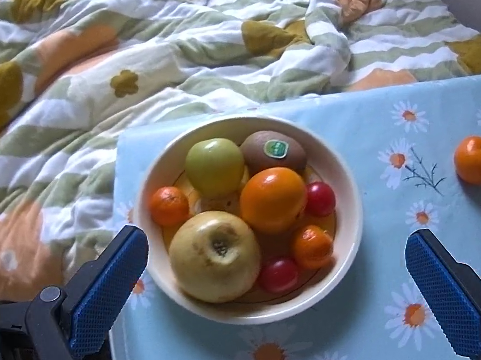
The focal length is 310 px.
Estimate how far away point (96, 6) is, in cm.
64.8
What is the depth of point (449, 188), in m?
0.31
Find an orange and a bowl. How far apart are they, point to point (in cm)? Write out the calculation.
Orange: pixel (273, 197), depth ≈ 23.2 cm
Bowl: pixel (256, 307), depth ≈ 21.5 cm
Difference across the image ≈ 8.8 cm
Depth difference = 23.2 - 21.5 = 1.7 cm
Distance = √(difference across the image² + depth difference²) = √(8.8² + 1.7²) = 9.0 cm
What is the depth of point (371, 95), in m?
0.39
